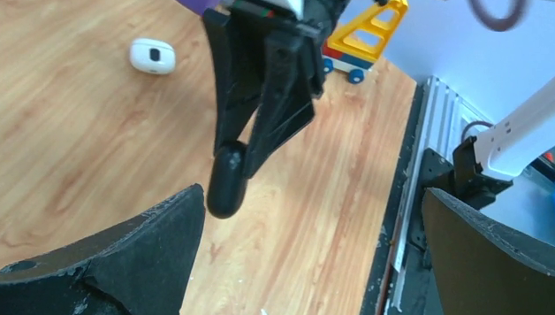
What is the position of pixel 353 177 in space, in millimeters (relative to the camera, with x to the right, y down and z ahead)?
(118, 30, 577)

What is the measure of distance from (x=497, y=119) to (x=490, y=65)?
0.499ft

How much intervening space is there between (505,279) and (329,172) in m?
0.481

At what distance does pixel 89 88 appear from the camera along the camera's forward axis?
459mm

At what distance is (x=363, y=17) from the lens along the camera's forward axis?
55.8cm

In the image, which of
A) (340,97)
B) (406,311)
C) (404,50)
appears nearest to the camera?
(406,311)

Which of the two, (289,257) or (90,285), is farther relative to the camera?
(289,257)

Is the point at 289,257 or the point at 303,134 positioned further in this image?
the point at 303,134

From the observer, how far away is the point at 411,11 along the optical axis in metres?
0.721

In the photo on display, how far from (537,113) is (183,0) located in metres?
0.498

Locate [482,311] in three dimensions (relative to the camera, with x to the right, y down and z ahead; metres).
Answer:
(0.052, 0.039, 0.092)

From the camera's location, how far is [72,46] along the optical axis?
1.549 ft

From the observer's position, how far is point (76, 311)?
0.241 ft

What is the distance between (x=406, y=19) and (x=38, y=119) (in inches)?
25.22

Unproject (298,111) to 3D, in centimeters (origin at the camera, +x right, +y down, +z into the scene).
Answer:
(1.8, -3.8, 31.1)

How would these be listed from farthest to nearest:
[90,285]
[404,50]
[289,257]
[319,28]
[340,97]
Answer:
1. [404,50]
2. [340,97]
3. [289,257]
4. [319,28]
5. [90,285]

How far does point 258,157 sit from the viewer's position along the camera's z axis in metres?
0.308

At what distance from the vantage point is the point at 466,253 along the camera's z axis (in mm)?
103

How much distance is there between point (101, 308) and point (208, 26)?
0.224m

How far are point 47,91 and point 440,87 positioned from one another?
0.707 m

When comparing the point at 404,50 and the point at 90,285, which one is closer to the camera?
the point at 90,285

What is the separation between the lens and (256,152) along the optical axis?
303 mm

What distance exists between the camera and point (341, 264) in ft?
1.652
